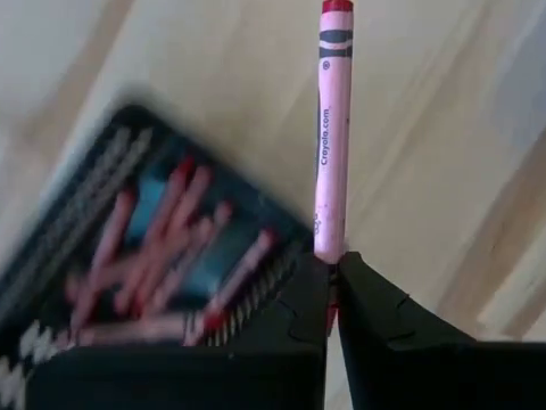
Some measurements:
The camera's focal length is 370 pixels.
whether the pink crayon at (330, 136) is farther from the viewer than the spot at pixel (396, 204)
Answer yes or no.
no
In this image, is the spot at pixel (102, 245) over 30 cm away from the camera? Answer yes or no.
no
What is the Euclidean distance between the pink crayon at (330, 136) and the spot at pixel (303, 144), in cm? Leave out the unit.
10.9
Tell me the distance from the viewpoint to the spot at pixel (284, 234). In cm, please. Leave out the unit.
19.8
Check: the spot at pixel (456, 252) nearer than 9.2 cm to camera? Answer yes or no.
no
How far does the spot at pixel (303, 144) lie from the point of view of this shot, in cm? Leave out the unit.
19.7
